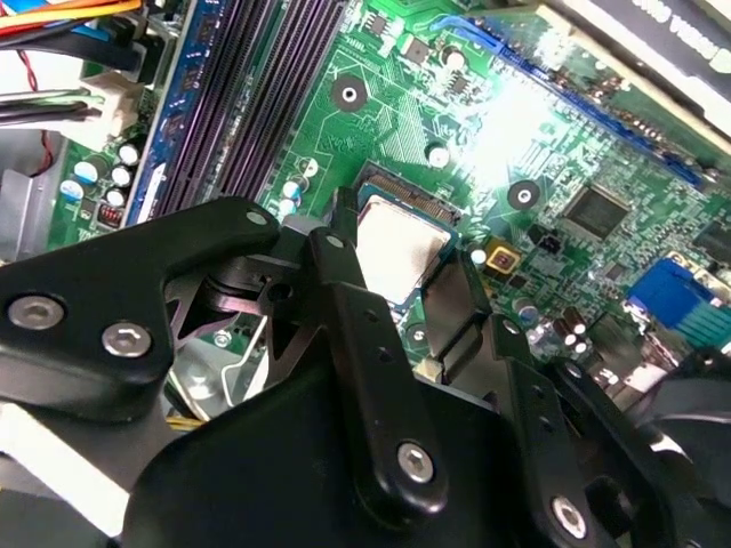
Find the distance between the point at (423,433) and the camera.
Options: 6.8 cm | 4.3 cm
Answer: 6.8 cm
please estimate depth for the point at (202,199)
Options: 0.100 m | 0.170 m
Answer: 0.170 m
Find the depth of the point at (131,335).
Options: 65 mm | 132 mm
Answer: 65 mm
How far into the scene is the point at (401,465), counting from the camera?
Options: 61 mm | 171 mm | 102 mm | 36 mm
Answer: 61 mm
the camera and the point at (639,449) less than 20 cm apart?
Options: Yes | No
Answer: Yes
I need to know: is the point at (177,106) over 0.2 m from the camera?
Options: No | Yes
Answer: No
